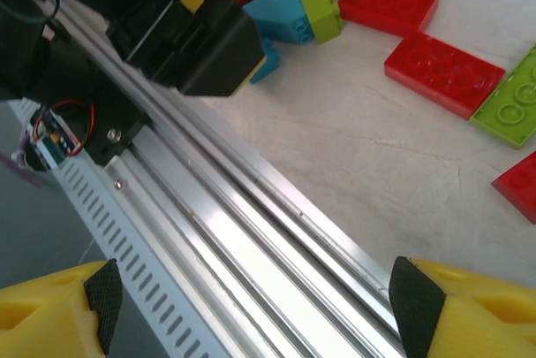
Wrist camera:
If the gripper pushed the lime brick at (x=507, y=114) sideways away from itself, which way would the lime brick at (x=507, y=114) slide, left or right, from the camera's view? right
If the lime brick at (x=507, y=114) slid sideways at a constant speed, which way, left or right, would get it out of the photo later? left
